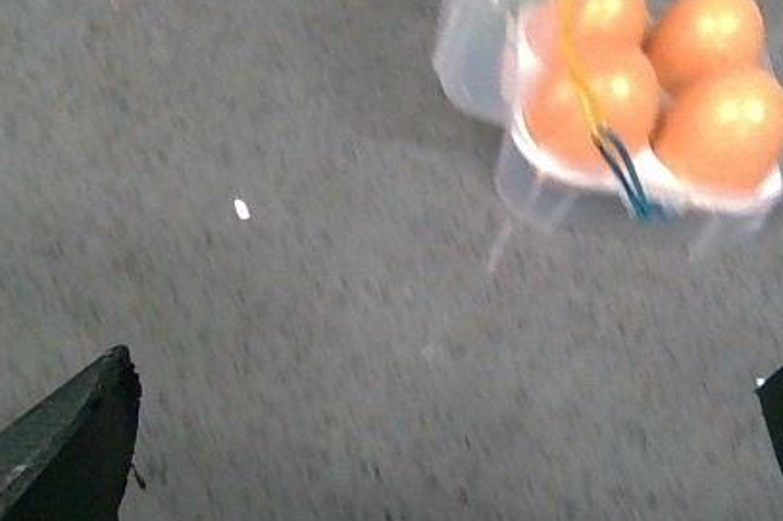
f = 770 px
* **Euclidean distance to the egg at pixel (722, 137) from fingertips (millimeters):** 186
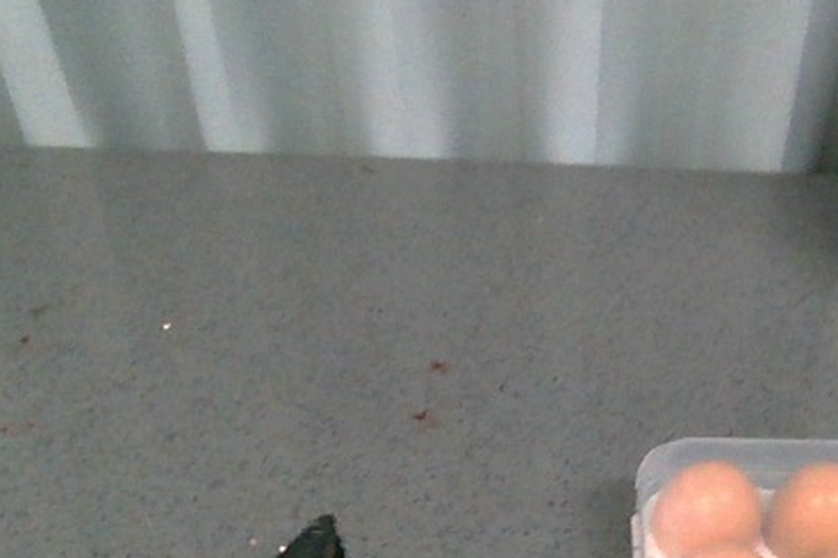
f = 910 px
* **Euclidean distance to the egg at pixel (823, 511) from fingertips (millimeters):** 267
